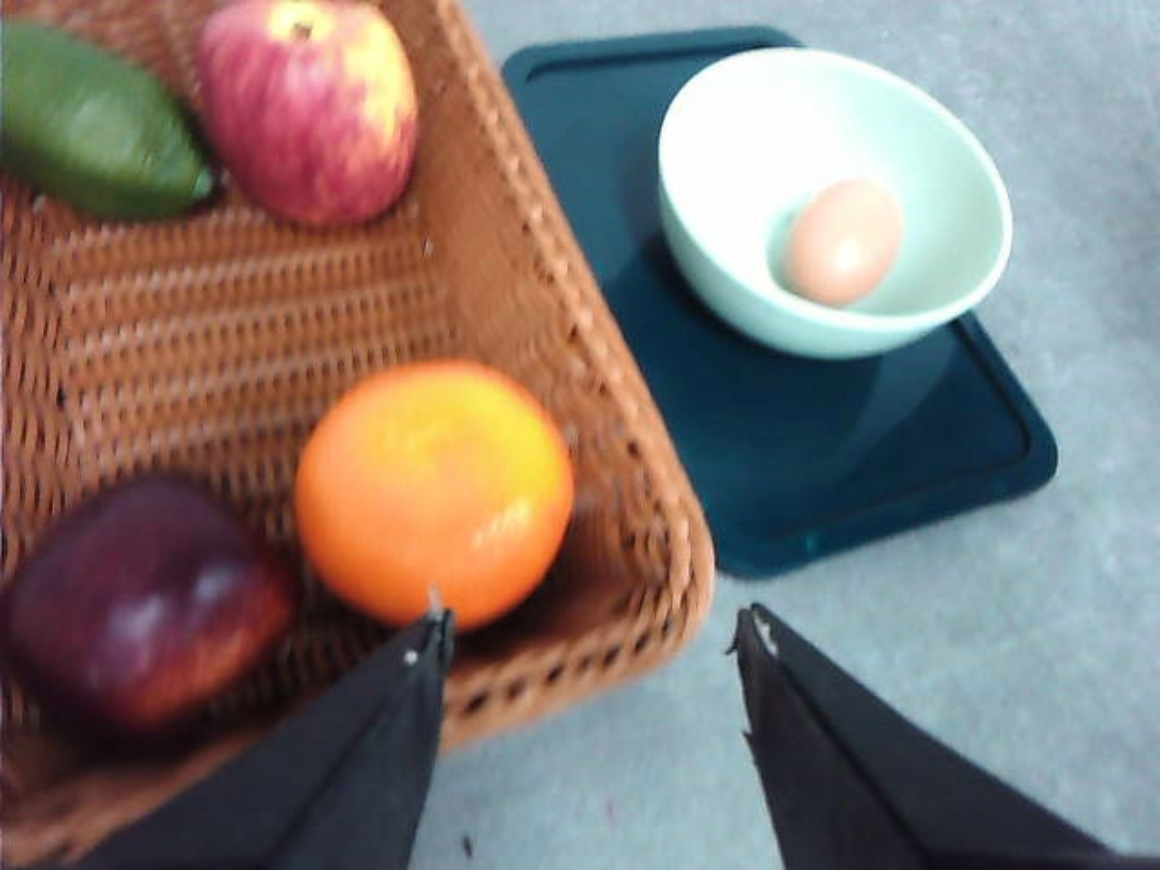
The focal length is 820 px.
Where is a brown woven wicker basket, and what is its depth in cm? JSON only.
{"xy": [191, 343], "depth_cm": 28.4}
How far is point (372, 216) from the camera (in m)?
0.30
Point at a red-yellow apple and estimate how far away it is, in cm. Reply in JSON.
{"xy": [309, 86], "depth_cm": 25.9}
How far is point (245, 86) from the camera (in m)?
0.26
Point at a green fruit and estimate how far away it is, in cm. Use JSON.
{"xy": [95, 131], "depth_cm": 26.2}
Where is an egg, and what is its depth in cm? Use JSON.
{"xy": [843, 243], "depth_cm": 33.4}
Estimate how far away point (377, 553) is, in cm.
20.8
